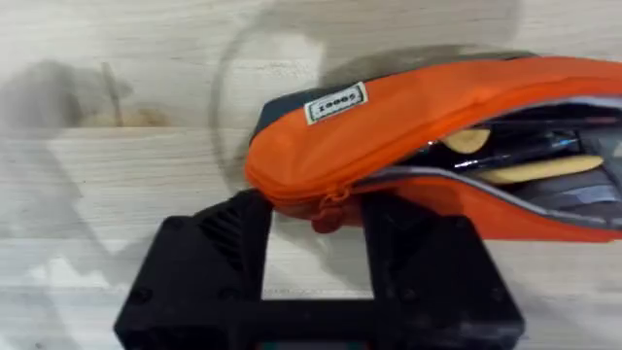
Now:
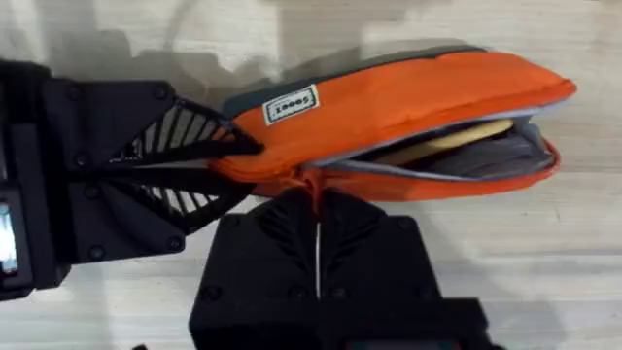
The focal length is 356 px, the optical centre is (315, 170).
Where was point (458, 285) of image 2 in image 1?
[570, 326]
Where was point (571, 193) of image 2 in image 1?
out of view
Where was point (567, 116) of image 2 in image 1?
out of view
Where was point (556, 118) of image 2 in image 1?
out of view
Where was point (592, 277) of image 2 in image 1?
out of view
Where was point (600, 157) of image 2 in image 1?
out of view
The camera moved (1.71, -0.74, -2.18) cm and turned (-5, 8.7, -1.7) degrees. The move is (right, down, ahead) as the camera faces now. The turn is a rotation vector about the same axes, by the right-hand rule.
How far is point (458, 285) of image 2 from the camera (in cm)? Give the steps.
In image 1: (570, 326)
Lens distortion: small
With the camera's turn undone = (570, 326) rotated by (5, -8.7, 1.7) degrees = (486, 284)
Shift in x = 486 − 458 = 28 px
Pixels from centre = 486 − 315 = 171 px
Depth = (focal length × move right − pixels from centre × move ahead) ÷ shift = (356 × 1.71 − 171 × (-2.18)) ÷ 28 = (608.76 − (-372.78)) ÷ 28 = 981.54 ÷ 28 = 35.1 cm
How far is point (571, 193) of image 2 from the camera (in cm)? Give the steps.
In image 1: out of view, so can't triangulate
Depth by eye ≈ 32.5 cm
